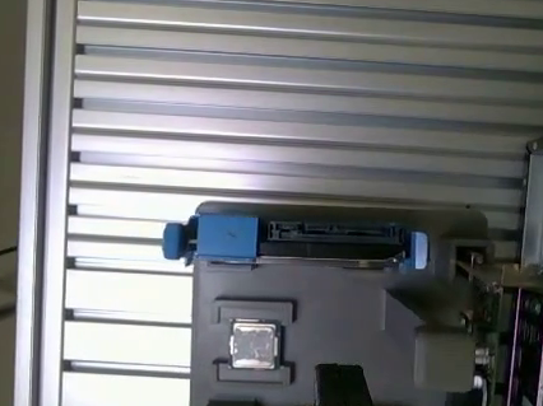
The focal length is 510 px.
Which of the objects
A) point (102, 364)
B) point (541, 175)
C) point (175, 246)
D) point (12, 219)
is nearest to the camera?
point (175, 246)

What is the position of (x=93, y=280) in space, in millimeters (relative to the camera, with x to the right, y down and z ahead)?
(-133, 59, 383)

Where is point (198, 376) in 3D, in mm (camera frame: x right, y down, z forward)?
(-54, 129, 368)

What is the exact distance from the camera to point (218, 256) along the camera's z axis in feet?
0.720

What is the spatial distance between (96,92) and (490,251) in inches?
11.97

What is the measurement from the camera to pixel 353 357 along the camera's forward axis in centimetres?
36.2

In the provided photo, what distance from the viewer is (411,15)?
0.376 metres

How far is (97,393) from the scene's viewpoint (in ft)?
1.248

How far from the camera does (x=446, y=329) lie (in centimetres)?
23.5

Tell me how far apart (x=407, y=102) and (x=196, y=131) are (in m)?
0.157

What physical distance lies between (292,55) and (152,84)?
0.347 feet

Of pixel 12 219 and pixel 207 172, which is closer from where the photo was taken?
pixel 207 172

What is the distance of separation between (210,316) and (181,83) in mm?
173

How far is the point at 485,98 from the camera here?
37.2cm

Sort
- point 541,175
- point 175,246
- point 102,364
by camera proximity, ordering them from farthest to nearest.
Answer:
point 102,364 → point 541,175 → point 175,246

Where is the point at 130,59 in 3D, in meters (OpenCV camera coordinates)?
(-0.103, -0.106, 0.388)

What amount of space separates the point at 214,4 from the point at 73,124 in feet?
0.450

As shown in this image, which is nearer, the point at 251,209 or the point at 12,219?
the point at 251,209

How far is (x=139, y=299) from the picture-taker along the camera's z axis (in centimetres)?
38.1

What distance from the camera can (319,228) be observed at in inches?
8.76

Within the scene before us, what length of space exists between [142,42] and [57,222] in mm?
147

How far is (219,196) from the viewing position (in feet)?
1.246

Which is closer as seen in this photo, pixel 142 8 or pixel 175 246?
pixel 175 246
